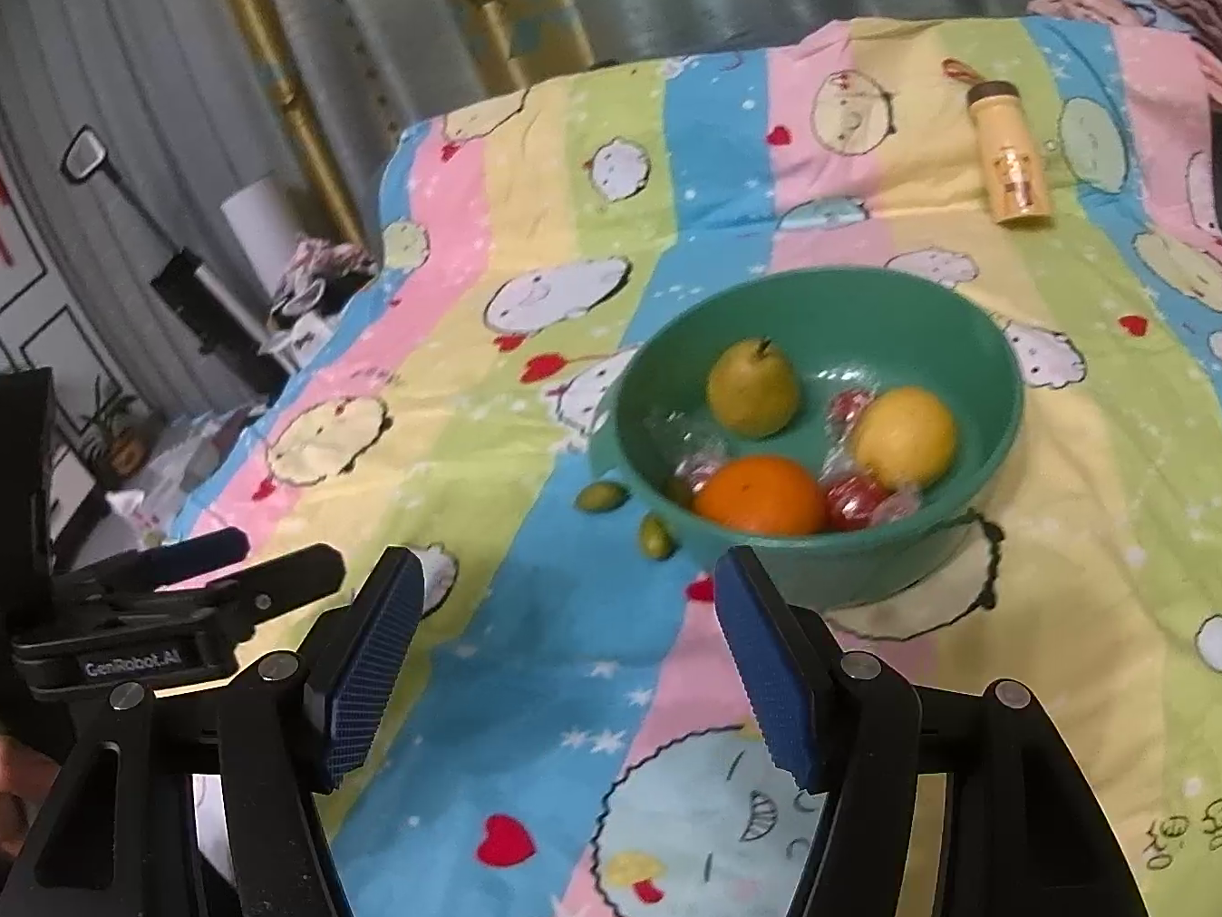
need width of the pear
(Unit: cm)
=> 5 cm
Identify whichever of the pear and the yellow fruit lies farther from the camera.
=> the pear
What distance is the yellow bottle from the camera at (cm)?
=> 36 cm
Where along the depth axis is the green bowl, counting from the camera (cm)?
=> 22 cm
